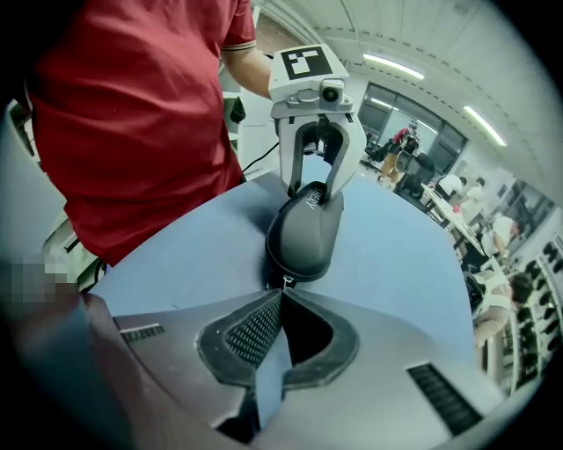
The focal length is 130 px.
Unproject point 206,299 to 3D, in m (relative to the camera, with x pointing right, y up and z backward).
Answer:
(-0.084, -0.083, -0.122)

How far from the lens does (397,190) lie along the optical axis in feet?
5.560

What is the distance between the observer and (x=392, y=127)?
2.882 metres

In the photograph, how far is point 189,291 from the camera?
0.114 m

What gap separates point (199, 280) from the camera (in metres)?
0.124

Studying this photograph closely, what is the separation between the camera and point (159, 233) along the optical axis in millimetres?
146

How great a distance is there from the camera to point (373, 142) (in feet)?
11.850

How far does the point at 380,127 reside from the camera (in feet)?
10.305

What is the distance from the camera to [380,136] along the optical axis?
3330 mm

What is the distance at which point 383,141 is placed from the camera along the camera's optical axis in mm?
3369
